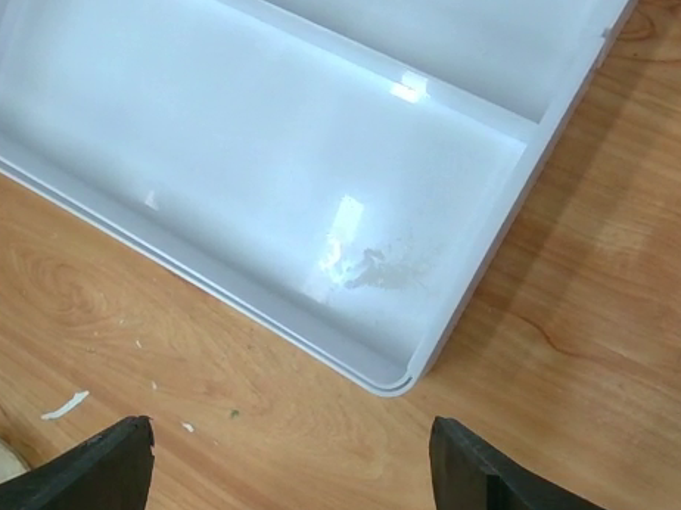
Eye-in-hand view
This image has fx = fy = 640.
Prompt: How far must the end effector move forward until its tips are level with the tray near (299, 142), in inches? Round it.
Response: 6

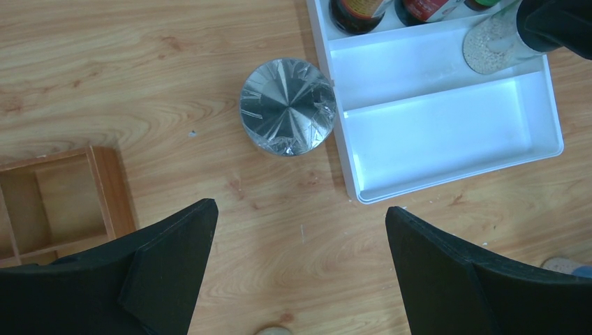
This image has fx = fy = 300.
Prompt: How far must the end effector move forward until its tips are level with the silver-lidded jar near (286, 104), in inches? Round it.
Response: 3

